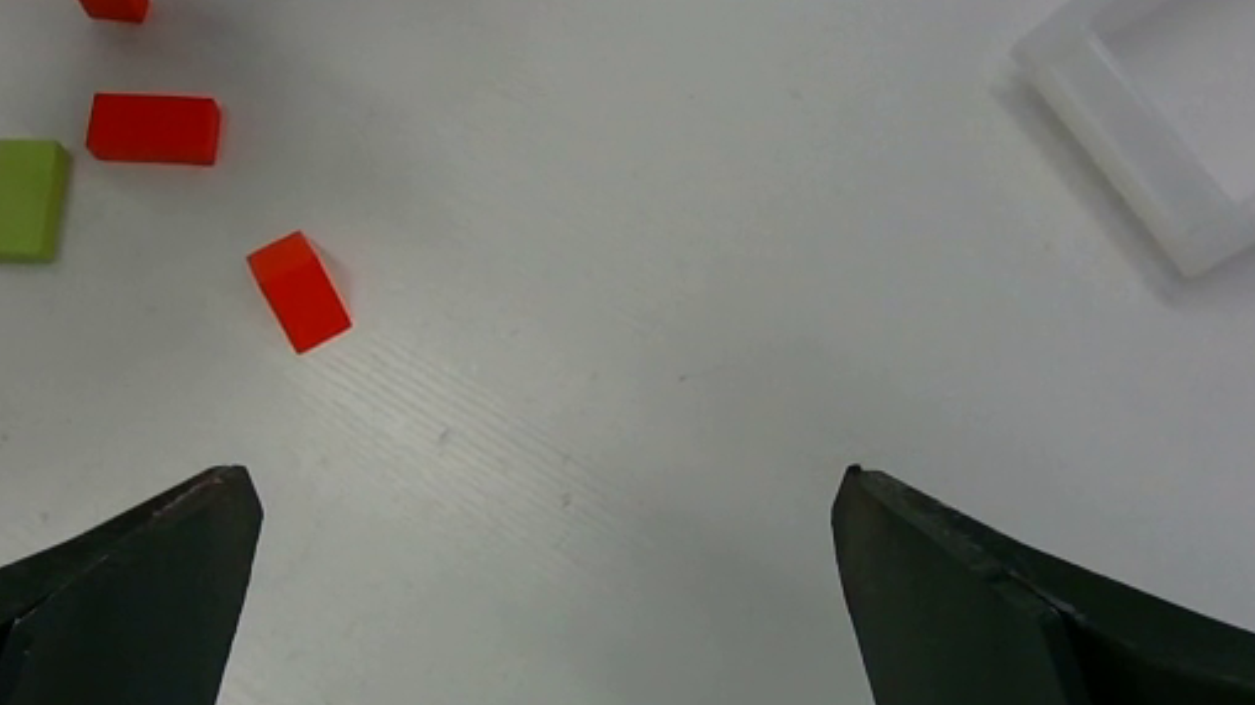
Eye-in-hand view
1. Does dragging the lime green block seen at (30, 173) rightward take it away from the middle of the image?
no
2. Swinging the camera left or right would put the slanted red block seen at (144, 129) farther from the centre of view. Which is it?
right
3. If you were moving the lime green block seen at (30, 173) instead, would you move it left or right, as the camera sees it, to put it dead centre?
right
